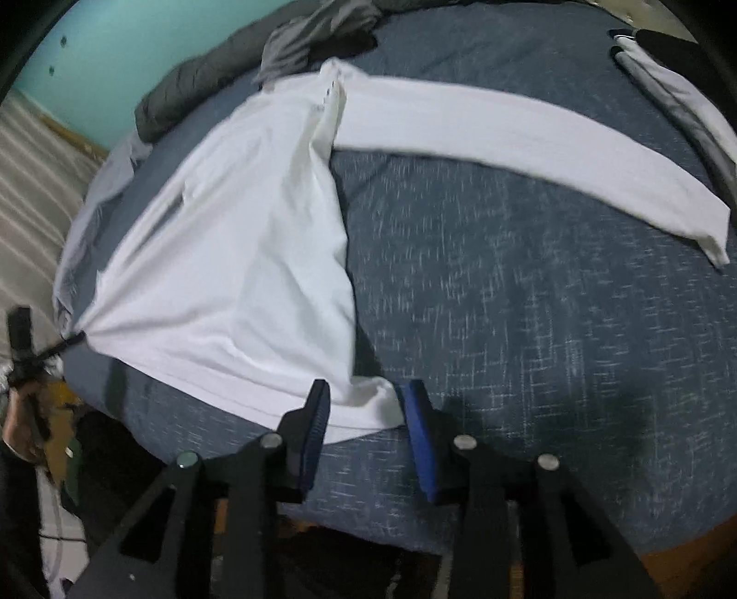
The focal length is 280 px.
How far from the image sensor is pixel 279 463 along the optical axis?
2.85 inches

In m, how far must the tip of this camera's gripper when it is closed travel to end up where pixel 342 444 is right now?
0.060

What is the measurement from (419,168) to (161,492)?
28.6 cm

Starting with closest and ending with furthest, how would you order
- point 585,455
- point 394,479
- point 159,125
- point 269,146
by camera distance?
point 585,455 → point 394,479 → point 269,146 → point 159,125

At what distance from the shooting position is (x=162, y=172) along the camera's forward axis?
618 millimetres

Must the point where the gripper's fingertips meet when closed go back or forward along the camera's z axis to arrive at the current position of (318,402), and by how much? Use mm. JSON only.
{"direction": "back", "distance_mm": 30}

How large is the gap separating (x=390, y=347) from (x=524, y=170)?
180 millimetres

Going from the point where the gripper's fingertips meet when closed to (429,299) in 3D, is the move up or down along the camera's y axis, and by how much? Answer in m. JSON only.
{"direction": "up", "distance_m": 0.048}

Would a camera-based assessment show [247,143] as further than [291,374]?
Yes

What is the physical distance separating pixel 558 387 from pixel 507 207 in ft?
0.432

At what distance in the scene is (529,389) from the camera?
131 mm

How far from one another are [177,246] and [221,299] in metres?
0.176

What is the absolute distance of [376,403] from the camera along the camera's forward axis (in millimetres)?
163

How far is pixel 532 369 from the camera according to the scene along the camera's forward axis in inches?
5.27

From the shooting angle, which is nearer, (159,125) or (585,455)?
(585,455)

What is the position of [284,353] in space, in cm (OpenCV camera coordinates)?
(-5.9, 2.6, 19.6)

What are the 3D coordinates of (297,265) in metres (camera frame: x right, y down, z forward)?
(-0.060, -0.045, 0.237)

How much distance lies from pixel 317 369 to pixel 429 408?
101mm

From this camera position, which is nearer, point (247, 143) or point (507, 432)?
point (507, 432)

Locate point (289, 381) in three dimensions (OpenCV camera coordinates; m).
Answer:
(-0.055, 0.046, 0.193)

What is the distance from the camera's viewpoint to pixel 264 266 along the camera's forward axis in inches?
9.86

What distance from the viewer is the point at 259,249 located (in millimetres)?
265

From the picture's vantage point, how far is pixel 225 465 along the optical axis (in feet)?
0.223

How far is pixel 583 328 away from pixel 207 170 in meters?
0.569

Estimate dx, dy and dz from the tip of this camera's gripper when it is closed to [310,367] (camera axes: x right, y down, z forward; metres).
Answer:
(-0.039, -0.002, 0.056)

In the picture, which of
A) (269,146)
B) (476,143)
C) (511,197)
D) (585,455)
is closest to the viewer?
(585,455)

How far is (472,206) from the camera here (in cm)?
19.4
